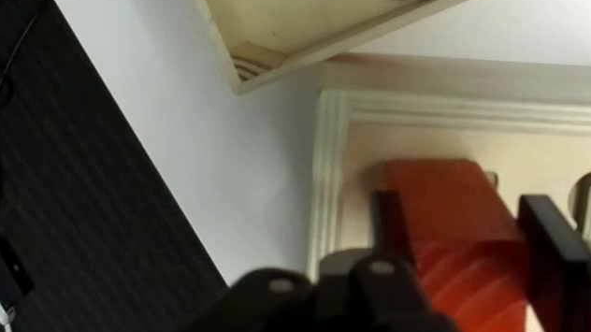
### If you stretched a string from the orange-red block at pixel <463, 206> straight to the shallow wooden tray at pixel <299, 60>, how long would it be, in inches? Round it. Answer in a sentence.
distance from the orange-red block at pixel <463, 206> to the shallow wooden tray at pixel <299, 60> is roughly 5in

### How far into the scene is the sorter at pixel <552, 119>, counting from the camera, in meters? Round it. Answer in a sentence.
The sorter at pixel <552, 119> is at a depth of 0.20m.

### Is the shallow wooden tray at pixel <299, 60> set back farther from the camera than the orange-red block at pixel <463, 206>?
yes

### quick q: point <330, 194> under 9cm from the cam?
no

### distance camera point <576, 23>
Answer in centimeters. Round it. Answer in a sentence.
The camera sees point <576, 23> at a depth of 32cm.

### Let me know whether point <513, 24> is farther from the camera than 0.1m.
yes

